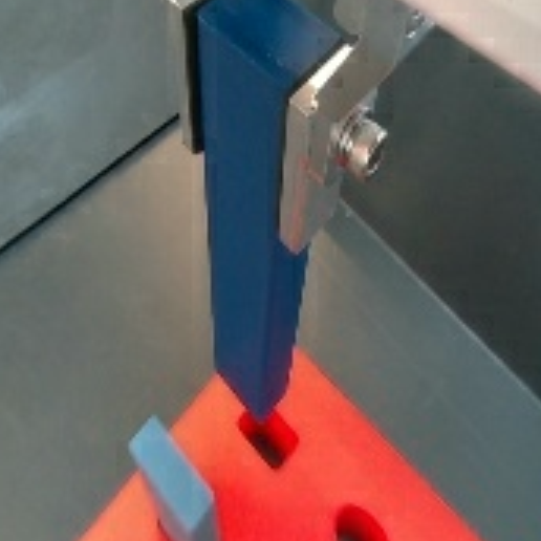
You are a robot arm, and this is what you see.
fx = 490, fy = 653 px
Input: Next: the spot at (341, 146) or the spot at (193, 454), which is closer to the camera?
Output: the spot at (341, 146)
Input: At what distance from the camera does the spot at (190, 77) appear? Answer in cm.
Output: 13.9 centimeters
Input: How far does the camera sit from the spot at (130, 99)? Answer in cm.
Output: 48.1 centimeters
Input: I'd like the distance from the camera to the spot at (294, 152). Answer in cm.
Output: 12.6 centimeters
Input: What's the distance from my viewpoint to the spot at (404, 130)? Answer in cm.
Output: 40.5 centimeters
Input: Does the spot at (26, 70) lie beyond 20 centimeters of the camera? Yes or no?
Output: yes
